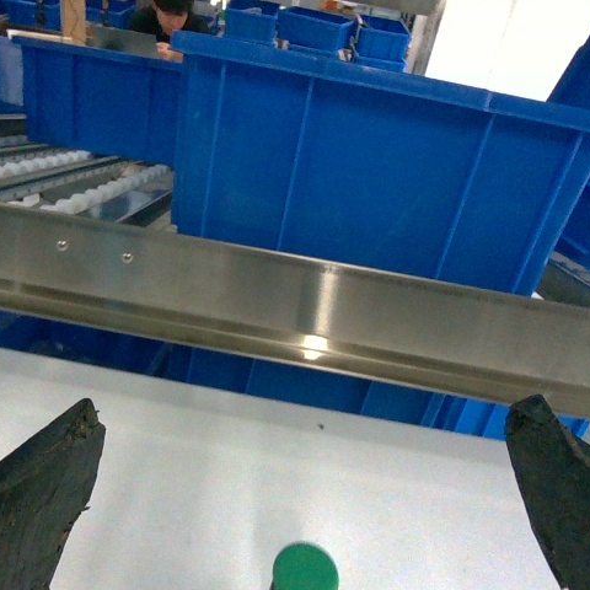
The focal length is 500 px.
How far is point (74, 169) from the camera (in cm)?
80.6
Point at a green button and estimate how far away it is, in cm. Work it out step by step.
Location: (304, 568)
Edge pixels: (273, 566), (336, 566)
Size in the image = 336 - 273 = 63 px
True size ≈ 3.6 cm
Distance = focal length · true size / size in the image = 500 · 3.6 / 63 = 28.6 cm
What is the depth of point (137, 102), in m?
0.828
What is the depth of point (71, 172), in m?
0.797
